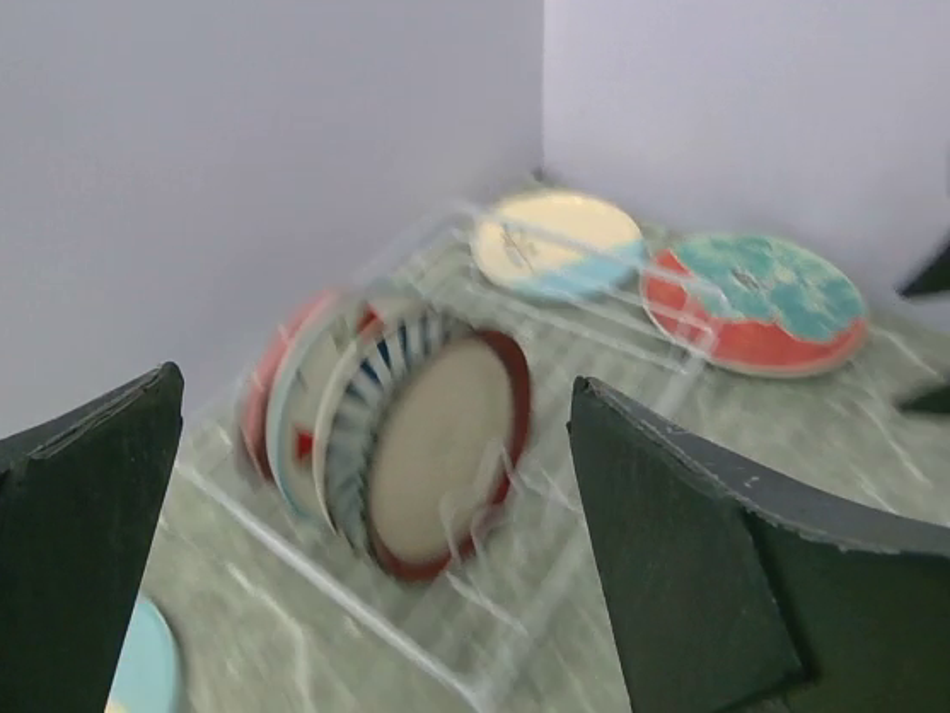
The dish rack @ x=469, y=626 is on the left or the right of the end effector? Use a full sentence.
In the photo, the dish rack @ x=469, y=626 is found to the right of the gripper.
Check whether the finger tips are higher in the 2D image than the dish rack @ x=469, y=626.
Yes.
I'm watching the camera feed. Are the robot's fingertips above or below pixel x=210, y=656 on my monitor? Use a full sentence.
In the image, the robot's fingertips are above pixel x=210, y=656.
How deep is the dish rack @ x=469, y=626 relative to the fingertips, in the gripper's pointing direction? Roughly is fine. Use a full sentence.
Along where the gripper points, the separation between its tips and the dish rack @ x=469, y=626 is 6 centimetres.
